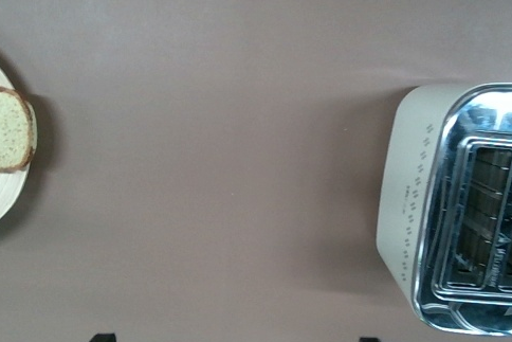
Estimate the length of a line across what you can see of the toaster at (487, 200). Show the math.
Physical size ≈ 24.4 cm
Opposite edges: (467, 333), (505, 83)
Size in the image = √((505 - 467)² + (333 - 83)²) = 253 px
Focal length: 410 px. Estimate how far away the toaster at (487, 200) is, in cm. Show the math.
Depth = focal length · physical size / size in the image = 410 · 24.4 / 253 = 39.5 cm
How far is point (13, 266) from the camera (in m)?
0.598
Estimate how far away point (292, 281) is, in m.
0.597
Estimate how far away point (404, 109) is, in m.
0.484
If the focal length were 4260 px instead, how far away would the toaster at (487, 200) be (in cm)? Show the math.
Depth = focal length · physical size / size in the image = 4260 · 24.4 / 253 = 410.8 cm
